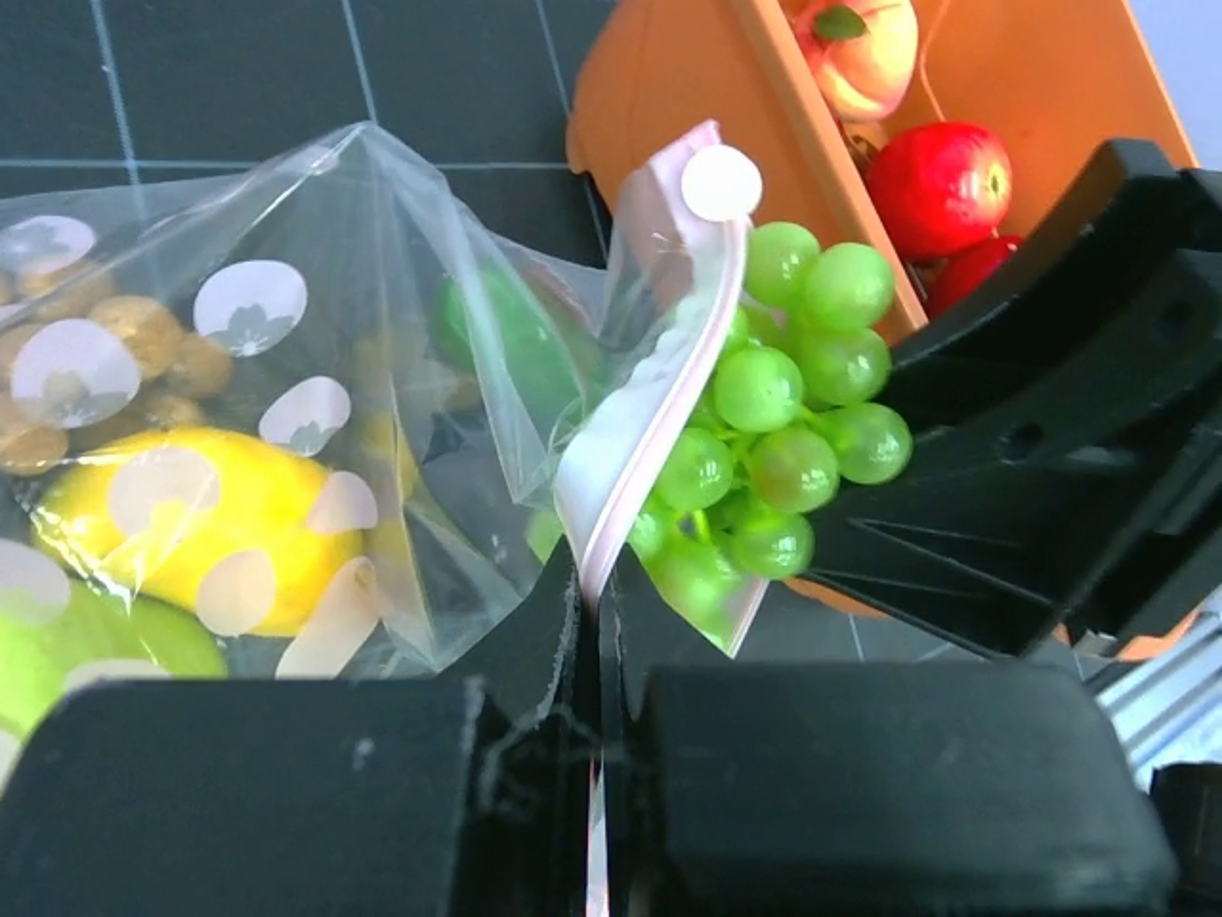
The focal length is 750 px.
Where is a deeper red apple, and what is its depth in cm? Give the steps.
Location: (940, 180)
Opposite edges: (916, 128), (970, 244)
Size in the image = sqrt((970 - 916)^2 + (244 - 128)^2) = 128 px
Actual size: about 7.4 cm
Distance from the camera = focal length * actual size / size in the image = 750 * 7.4 / 128 = 43.4 cm
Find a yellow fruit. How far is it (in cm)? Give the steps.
Location: (149, 530)
Opposite edges: (69, 470), (339, 567)
Size in the image = sqrt((339 - 69)^2 + (567 - 470)^2) = 287 px
Actual size: about 9.7 cm
Distance from the camera = focal length * actual size / size in the image = 750 * 9.7 / 287 = 25.3 cm
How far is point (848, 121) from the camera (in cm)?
45.1
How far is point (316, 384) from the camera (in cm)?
30.9
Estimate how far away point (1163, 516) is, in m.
0.15
